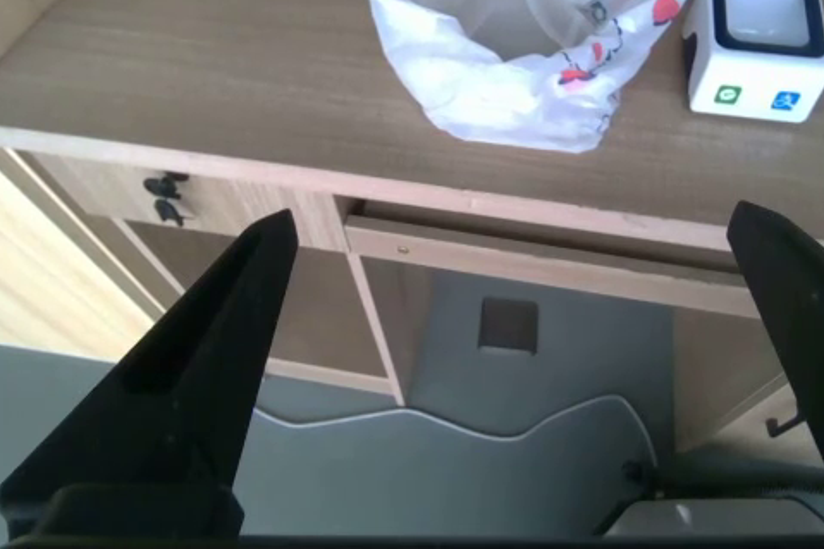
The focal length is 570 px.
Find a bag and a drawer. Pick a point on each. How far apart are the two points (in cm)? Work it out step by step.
Bag: pixel (523, 14), depth ≈ 53.7 cm
Drawer: pixel (219, 203), depth ≈ 53.7 cm
Offset in the image plane ≈ 33.9 cm
Depth offset = 53.7 − 53.7 = 0.0 cm
Total distance = √(offset in the image plane² + depth offset²) = √(33.9² + 0.0²) = 33.9 cm
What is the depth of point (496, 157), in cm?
45.1
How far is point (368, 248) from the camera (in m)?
0.562
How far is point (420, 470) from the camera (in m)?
1.006
